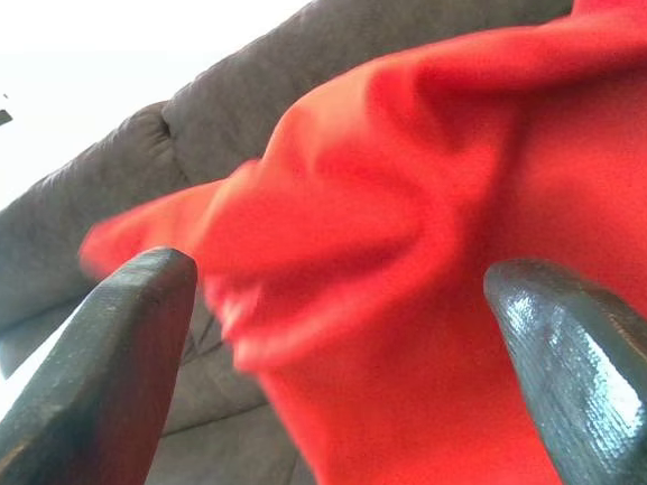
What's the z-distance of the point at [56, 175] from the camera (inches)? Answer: approx. 29.8 inches
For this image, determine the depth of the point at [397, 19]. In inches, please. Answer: approx. 19.4 inches
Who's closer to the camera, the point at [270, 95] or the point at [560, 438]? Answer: the point at [560, 438]
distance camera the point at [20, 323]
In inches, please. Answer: approx. 34.5 inches
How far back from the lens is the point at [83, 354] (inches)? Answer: approx. 2.3 inches
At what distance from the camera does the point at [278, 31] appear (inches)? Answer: approx. 22.1 inches
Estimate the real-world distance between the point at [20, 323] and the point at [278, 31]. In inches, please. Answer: approx. 29.7 inches
